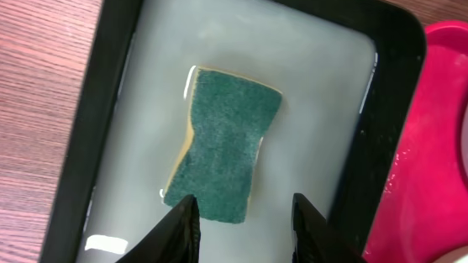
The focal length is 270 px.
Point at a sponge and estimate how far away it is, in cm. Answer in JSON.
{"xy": [234, 103], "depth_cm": 16.5}
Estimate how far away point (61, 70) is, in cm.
17.8
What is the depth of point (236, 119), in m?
0.166
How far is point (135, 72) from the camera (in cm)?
18.2
